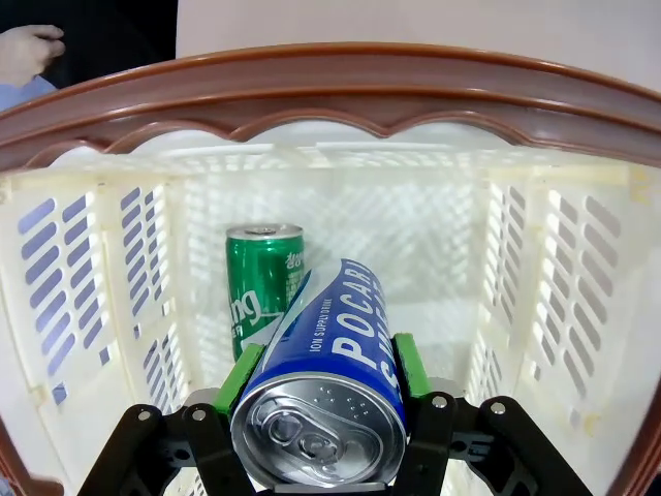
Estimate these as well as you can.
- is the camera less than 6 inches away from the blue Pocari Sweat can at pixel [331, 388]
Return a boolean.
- True
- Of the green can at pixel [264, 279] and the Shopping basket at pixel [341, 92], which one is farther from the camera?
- The green can, I'd say.
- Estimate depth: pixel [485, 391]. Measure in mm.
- 238 millimeters, roughly.
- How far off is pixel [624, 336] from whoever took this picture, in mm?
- The depth is 98 millimeters.
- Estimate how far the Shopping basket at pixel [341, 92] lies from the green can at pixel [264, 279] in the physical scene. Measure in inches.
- 7.1 inches or so.
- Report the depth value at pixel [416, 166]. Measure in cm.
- I'd estimate 25.3 centimeters.
